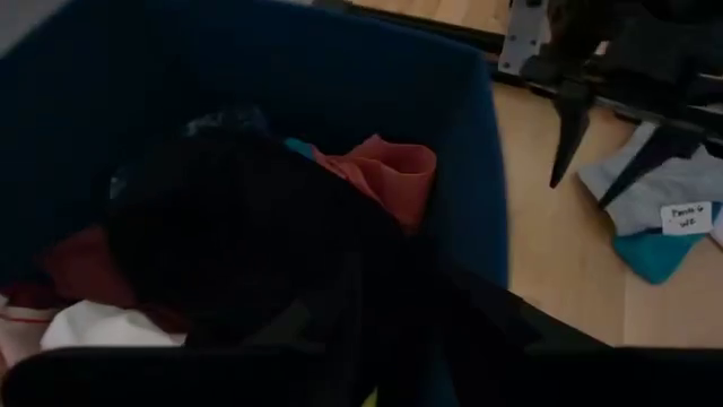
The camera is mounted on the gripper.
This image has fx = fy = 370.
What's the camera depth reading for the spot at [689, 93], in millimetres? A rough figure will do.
247 mm
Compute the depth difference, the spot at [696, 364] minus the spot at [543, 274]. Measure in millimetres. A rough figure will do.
-343 mm
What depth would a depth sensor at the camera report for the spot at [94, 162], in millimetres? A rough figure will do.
246 mm
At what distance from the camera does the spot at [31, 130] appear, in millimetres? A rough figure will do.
209 mm
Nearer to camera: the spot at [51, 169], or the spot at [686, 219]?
the spot at [51, 169]
